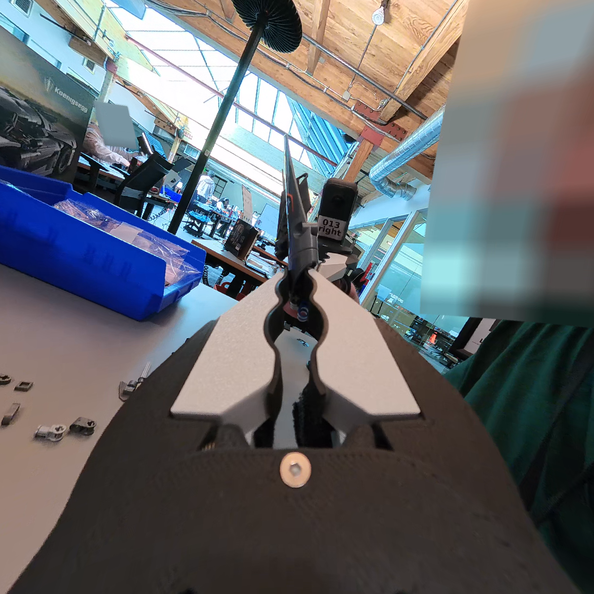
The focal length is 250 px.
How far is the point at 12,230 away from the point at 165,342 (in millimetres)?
227

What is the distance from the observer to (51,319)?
0.282m

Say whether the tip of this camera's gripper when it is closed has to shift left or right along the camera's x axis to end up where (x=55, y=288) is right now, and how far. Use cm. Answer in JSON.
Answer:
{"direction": "left", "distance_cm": 32.4}

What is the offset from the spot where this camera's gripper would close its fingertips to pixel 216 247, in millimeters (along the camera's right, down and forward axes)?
(-587, -340, 1657)

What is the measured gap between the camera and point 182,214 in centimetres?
144.1

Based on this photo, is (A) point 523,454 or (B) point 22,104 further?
(B) point 22,104

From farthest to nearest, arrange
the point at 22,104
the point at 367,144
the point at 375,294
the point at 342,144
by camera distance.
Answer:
1. the point at 342,144
2. the point at 375,294
3. the point at 367,144
4. the point at 22,104

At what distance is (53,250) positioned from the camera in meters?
0.321

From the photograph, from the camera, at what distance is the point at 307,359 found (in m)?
0.554

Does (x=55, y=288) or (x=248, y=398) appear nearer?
(x=248, y=398)

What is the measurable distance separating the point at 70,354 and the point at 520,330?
20.13 inches

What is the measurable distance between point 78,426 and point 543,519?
0.375 metres

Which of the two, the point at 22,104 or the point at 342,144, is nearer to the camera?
the point at 22,104

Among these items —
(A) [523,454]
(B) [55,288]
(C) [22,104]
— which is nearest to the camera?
(A) [523,454]

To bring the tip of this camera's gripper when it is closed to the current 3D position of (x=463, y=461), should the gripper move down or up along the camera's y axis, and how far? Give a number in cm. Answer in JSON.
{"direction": "down", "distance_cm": 5.1}

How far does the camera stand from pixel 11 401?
0.187 meters

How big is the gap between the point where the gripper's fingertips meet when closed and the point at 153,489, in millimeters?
120

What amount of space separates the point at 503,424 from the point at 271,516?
325 mm

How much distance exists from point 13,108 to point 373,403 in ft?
1.913

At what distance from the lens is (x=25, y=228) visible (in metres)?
0.310

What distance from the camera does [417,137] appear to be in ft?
9.127

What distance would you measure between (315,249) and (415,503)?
0.104 metres

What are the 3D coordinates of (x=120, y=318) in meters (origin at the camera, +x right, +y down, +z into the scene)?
(-0.245, 0.030, 0.346)

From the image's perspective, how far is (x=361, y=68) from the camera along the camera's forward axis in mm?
3353

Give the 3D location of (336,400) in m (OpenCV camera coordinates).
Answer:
(0.011, 0.028, 0.067)

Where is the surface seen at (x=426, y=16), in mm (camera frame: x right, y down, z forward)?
(1250, -2698, 2400)

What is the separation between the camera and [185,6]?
3382 millimetres
